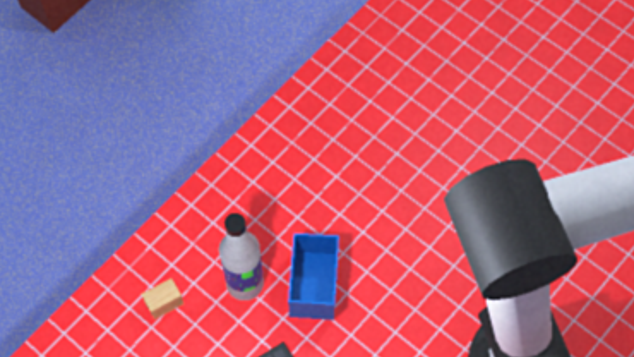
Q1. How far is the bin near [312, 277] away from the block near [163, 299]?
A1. 0.24 m

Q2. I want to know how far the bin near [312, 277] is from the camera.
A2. Around 1.62 m.

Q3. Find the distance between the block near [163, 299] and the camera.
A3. Approximately 1.56 m.

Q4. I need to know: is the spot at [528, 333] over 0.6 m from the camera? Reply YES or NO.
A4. YES

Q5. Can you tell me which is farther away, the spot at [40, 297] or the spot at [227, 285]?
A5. The spot at [40, 297], it's more distant.

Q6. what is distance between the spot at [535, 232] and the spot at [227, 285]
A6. Roughly 0.70 m in a straight line.

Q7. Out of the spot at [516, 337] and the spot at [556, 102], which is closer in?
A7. Going with the spot at [516, 337].

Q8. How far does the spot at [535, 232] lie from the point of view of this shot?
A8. Estimated at 1.00 m.

